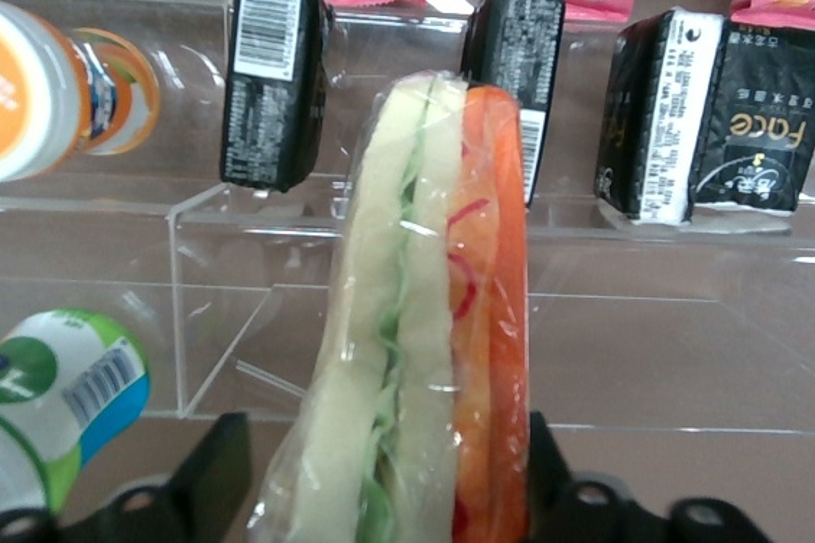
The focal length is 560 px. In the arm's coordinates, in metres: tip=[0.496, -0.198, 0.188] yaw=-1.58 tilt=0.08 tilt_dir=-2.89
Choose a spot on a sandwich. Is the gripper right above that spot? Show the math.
Sandwich: at (422, 350)
Where the gripper would land: (386, 425)
Gap right in the picture ≈ 0.010 m
Gap up in the picture ≈ 0.032 m
Picture right, in the arm's axes = (cos(yaw), sin(yaw)) = (cos(-1.58), sin(-1.58)) = (-0.009, -1.000)
Picture up, in the arm's axes = (-sin(yaw), cos(yaw)) = (1.000, -0.009)
Move = gap right * picture right + gap up * picture up = 0.010 * (-0.009, -1.000) + 0.032 * (1.000, -0.009) = (0.032, -0.010) m
New position = tip + move = (0.496, -0.198) + (0.032, -0.010) = (0.528, -0.208) m
Length of the move = sqrt(0.032^2 + (-0.010)^2) = 0.034 m
Lined up (within 0.02 m)? 0.034 >= 0.02, so no
